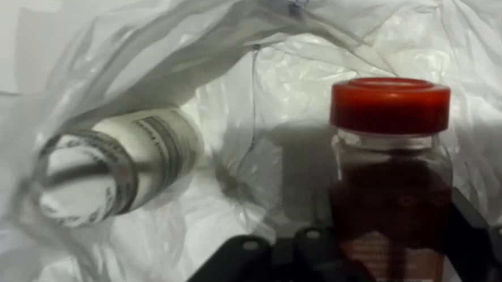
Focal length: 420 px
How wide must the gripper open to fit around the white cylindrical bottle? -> A grasp on the white cylindrical bottle requires a jaw opening of about 4 cm.
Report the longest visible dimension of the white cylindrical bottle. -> The true length of the white cylindrical bottle, not its pixel size, is 8 cm.
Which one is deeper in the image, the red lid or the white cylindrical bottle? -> Depth comparison of the white cylindrical bottle and the red lid: the farther is the white cylindrical bottle.
